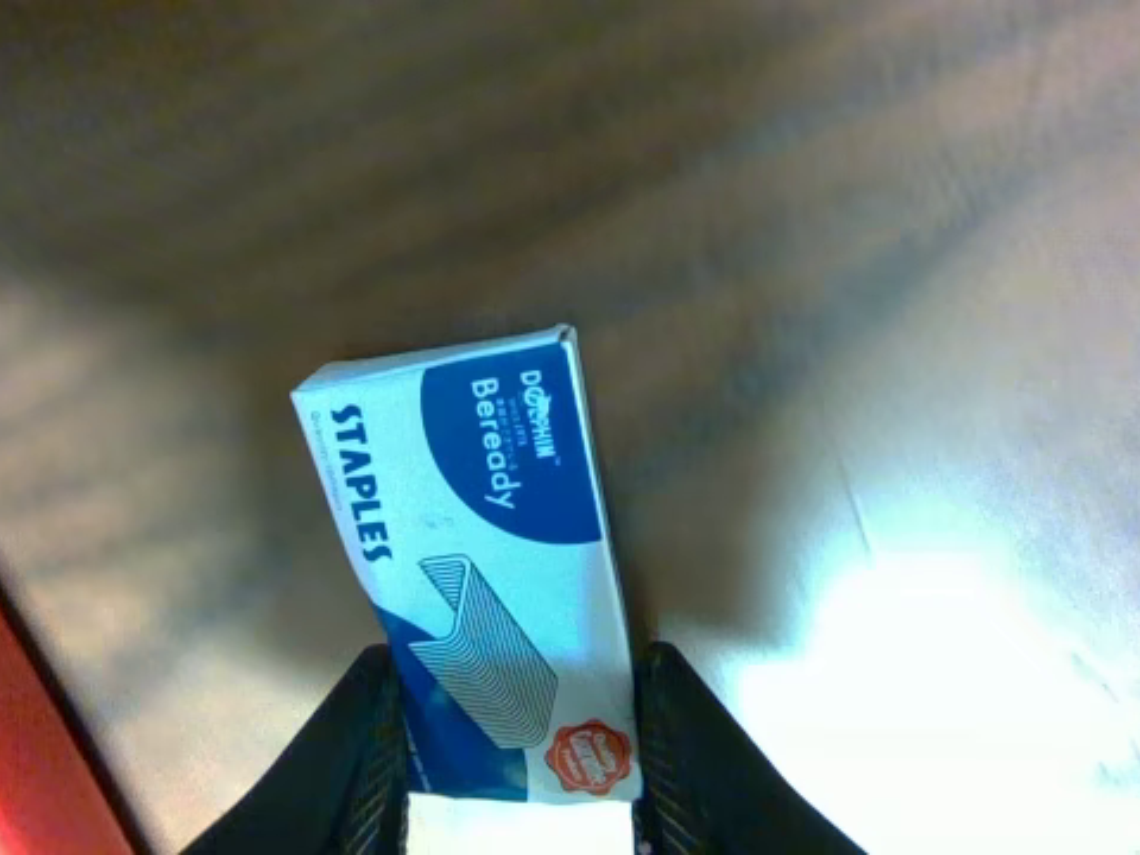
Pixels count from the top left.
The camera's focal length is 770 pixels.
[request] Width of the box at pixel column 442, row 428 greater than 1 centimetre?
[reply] Yes
